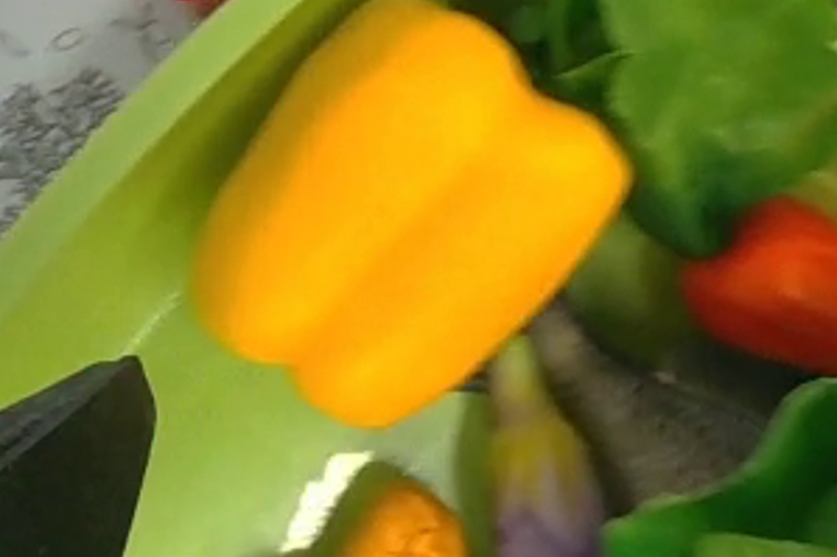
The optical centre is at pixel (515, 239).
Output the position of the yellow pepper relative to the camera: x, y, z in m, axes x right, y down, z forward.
(-0.019, -0.006, 0.224)
